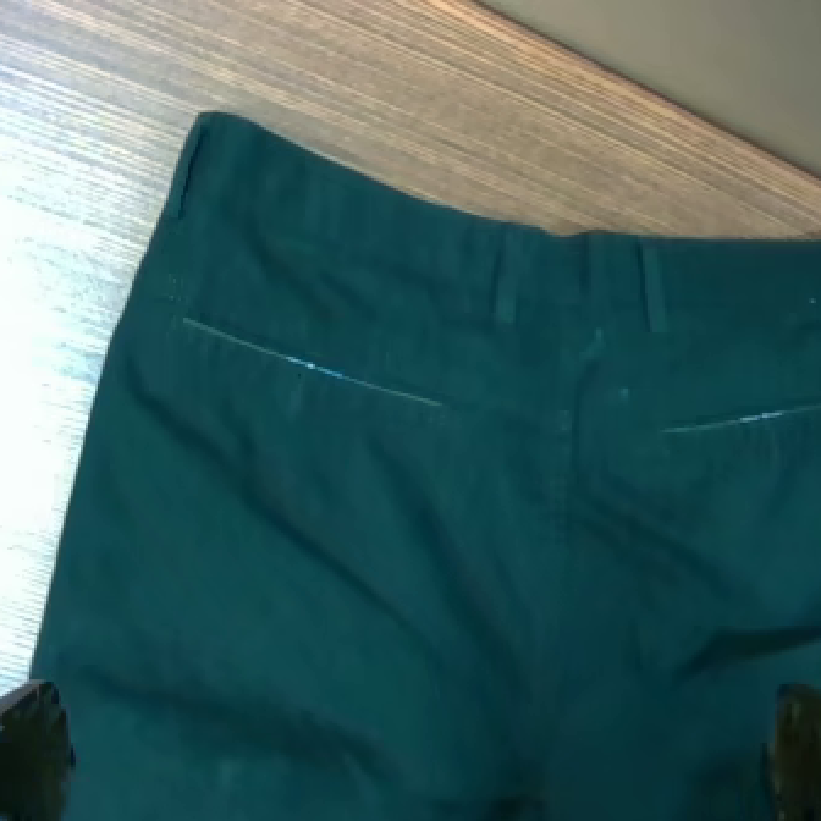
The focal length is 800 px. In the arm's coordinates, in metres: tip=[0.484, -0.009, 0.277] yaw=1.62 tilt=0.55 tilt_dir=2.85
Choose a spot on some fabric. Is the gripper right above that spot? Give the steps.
Fabric: at (533, 487)
Going straight down, the gripper lands at: (299, 545)
Offset right in the picture ~ 0.117 m
Offset up in the picture ~ 0.028 m
Picture right, in the arm's axes = (cos(yaw), sin(yaw)) = (cos(1.62), sin(1.62)) = (-0.049, 0.999)
Picture up, in the arm's axes = (-sin(yaw), cos(yaw)) = (-0.999, -0.049)
Move = offset right * picture right + offset up * picture up = 0.117 * (-0.049, 0.999) + 0.028 * (-0.999, -0.049) = (-0.034, 0.116) m
Target = tip + move = (0.484, -0.009) + (-0.034, 0.116) = (0.450, 0.107) m
Distance to move = sqrt((-0.034)**2 + 0.116**2) = 0.121 m
Lined up (within 0.02 m)? 0.121 >= 0.02, so no
